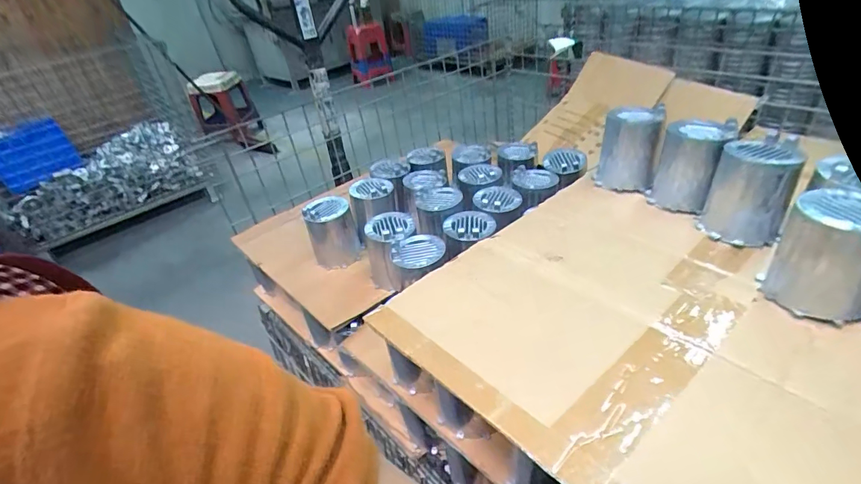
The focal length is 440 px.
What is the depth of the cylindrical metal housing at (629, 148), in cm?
71.9
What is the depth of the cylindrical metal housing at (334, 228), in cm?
85.4
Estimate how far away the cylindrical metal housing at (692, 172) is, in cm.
63.9
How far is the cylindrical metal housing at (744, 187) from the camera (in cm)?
56.7
